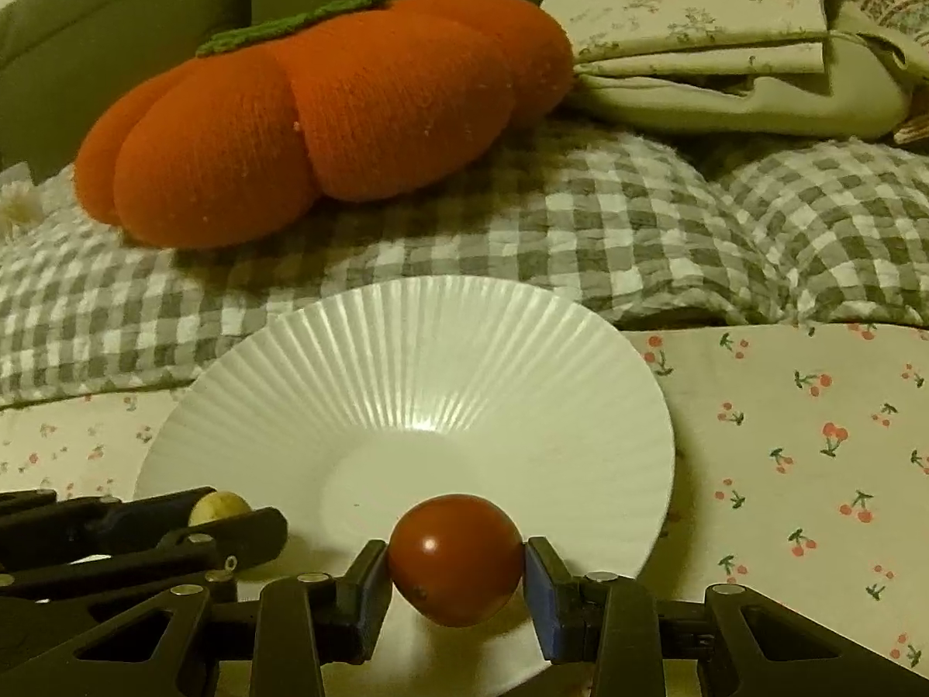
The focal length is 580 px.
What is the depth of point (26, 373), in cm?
34.0
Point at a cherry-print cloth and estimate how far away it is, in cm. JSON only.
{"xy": [852, 477], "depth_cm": 20.3}
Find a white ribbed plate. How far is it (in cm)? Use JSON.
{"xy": [374, 400], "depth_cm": 27.2}
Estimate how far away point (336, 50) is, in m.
0.270
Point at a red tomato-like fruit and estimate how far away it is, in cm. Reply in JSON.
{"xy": [456, 550], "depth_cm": 13.3}
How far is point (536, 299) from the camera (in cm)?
26.3
